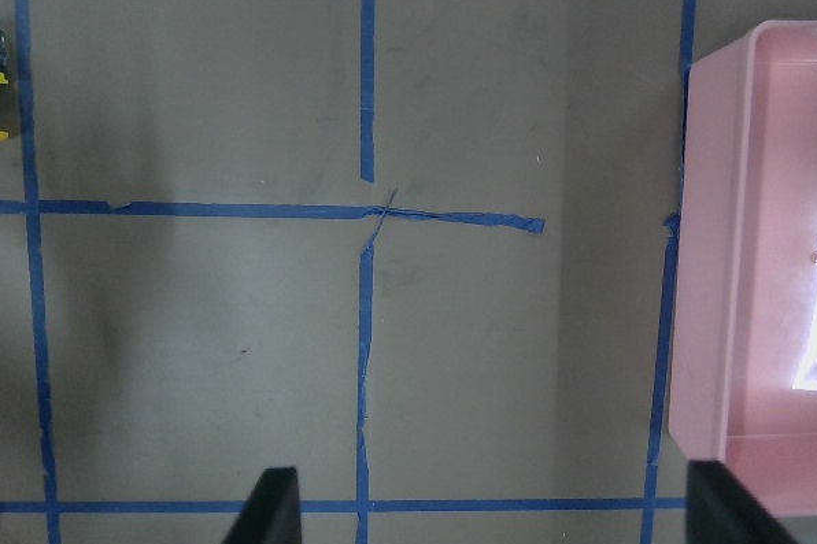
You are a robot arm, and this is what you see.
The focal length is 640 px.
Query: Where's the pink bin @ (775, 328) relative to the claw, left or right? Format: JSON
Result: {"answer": "right"}
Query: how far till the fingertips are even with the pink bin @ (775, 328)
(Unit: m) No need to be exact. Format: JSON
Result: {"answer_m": 0.35}
